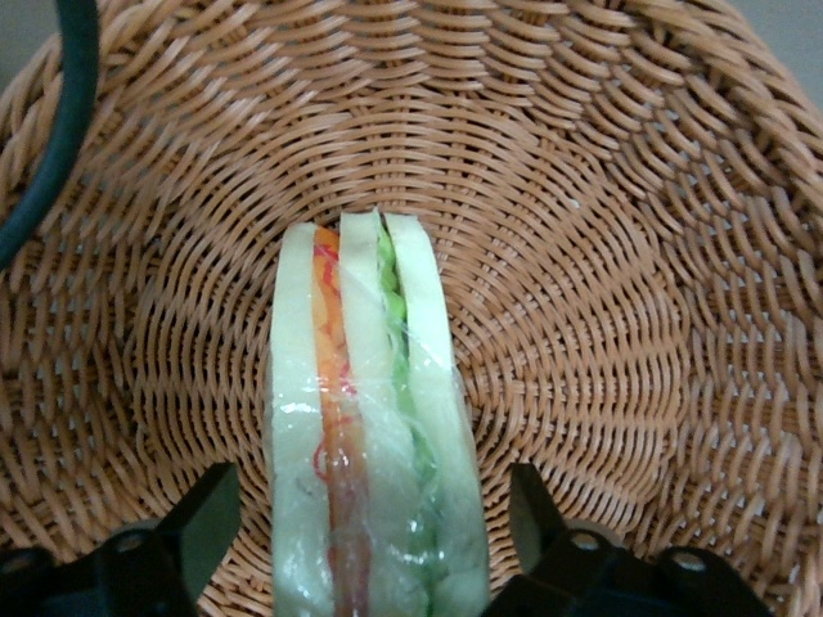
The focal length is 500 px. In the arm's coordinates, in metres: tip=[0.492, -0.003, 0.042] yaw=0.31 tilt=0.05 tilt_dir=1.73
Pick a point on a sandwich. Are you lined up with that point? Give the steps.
Sandwich: pixel (373, 424)
Where the gripper would land: (378, 474)
Error right in the image: about 0.002 m
Error up in the image: about 0.029 m
Image right, in the arm's axes = (cos(yaw), sin(yaw)) = (cos(0.31), sin(0.31)) = (0.952, 0.305)
Image up, in the arm's axes = (-sin(yaw), cos(yaw)) = (-0.305, 0.952)
Move = error right * image right + error up * image up = 0.002 * (0.952, 0.305) + 0.029 * (-0.305, 0.952) = (-0.007, 0.028) m
Target = tip + move = (0.492, -0.003) + (-0.007, 0.028) = (0.485, 0.025) m
Distance to move = sqrt((-0.007)^2 + 0.028^2) = 0.029 m
Lined up (within 0.02 m)? 0.029 >= 0.02, so no
